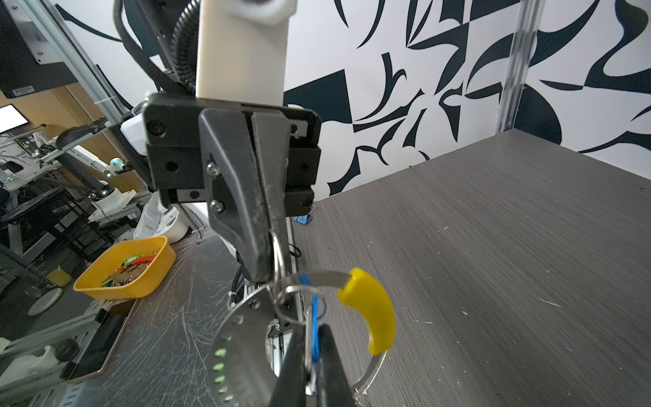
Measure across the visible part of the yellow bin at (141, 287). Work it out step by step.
True size: about 25.4 cm
Opposite edges: (79, 277), (173, 263)
Size in the image = sqrt((173 - 79)^2 + (277 - 263)^2) = 95 px
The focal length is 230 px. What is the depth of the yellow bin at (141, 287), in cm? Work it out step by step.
Depth = focal length * true size / size in the image = 230 * 25.4 / 95 = 61.5 cm
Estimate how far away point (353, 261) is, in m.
0.50
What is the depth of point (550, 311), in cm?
33.3
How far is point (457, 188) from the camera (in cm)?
56.6
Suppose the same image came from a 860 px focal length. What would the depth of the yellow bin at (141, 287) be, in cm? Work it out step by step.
Depth = focal length * true size / size in the image = 860 * 25.4 / 95 = 229.9 cm
